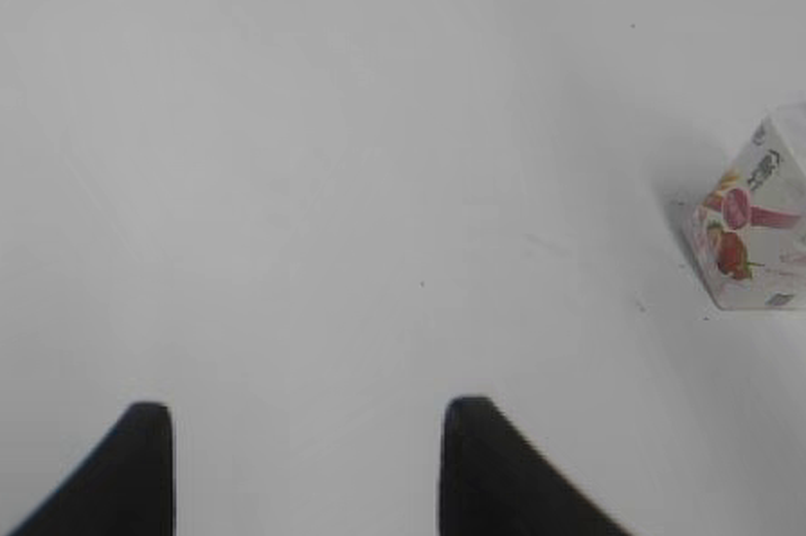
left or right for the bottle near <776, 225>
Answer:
right
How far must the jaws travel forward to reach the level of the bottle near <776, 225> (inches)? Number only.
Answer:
10.2
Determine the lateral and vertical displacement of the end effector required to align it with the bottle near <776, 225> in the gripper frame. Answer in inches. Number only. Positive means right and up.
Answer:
[8.1, -2.8]
